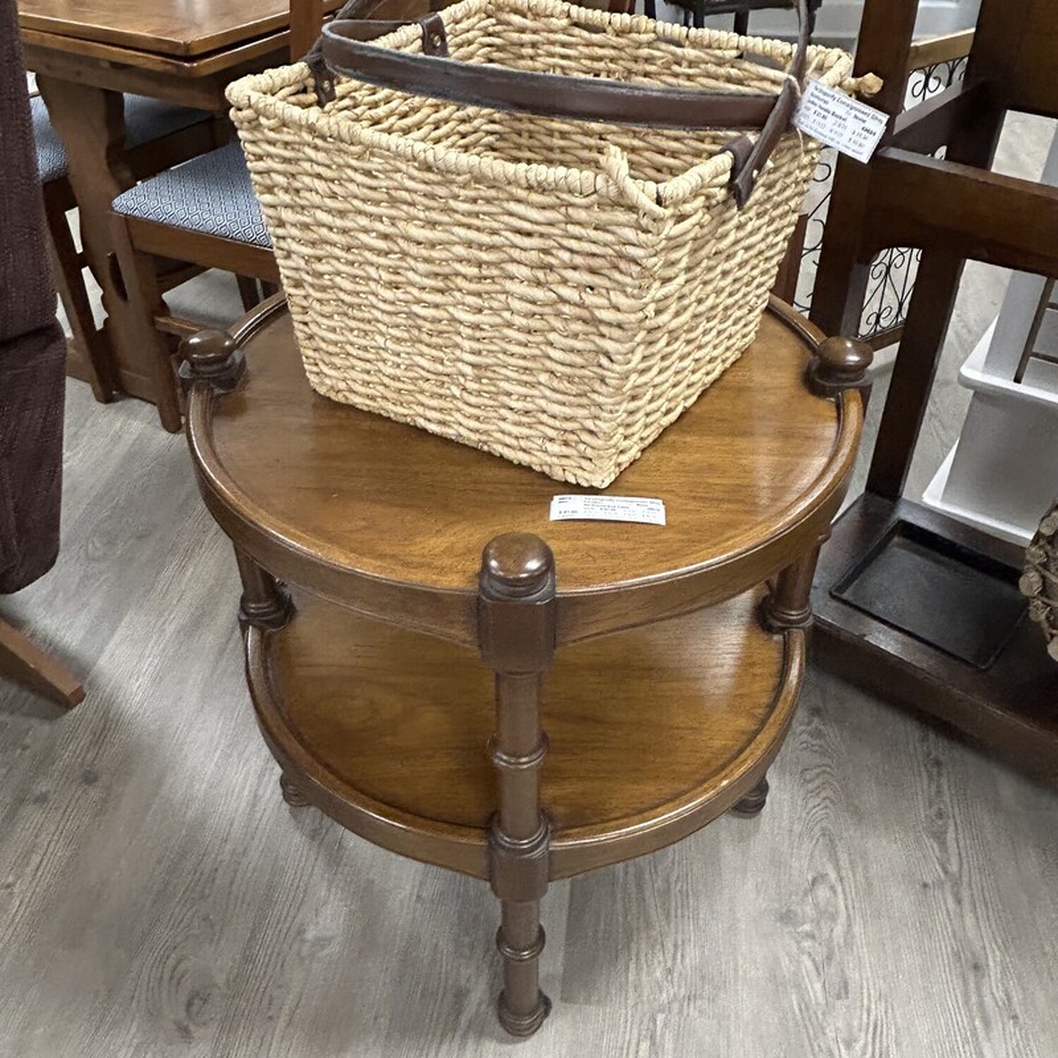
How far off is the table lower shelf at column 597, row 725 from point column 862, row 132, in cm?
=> 60.0cm.
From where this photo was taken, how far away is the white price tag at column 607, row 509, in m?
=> 1.222m.
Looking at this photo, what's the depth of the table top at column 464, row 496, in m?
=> 1.250m.
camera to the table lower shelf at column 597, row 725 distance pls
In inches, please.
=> 57.0in.
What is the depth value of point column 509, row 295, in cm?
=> 114.8cm.
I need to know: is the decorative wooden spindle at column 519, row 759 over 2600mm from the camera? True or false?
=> False.
